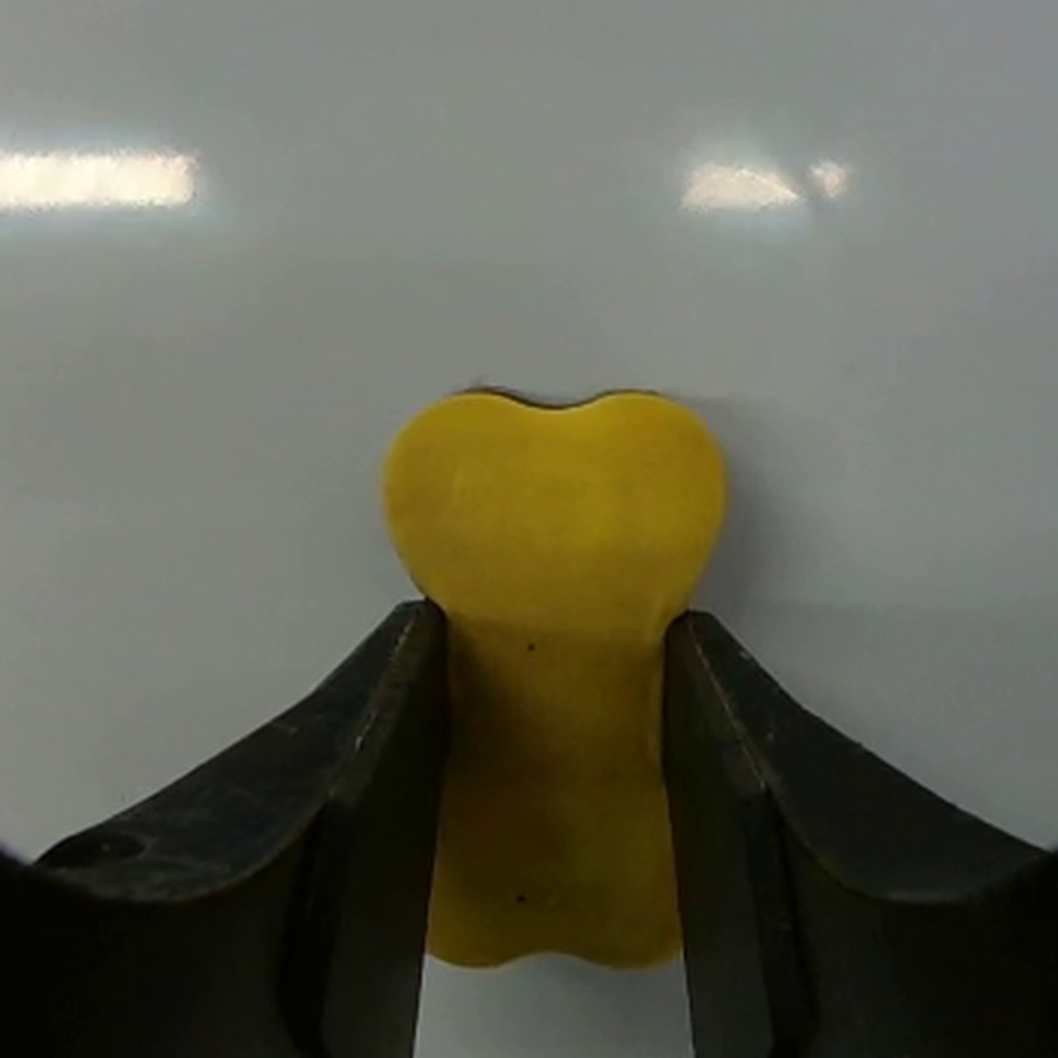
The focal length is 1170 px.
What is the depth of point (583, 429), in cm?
13.7
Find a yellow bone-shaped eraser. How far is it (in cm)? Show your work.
Pixel: (554, 530)
Edge pixels: (554, 408), (554, 949)
Size in pixels = 949 - 408 = 541 px
Real size ≈ 6.7 cm
Depth = focal length × real size / size in pixels = 1170 × 6.7 / 541 = 14.5 cm
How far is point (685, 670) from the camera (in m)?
0.116
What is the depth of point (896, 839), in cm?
7.5
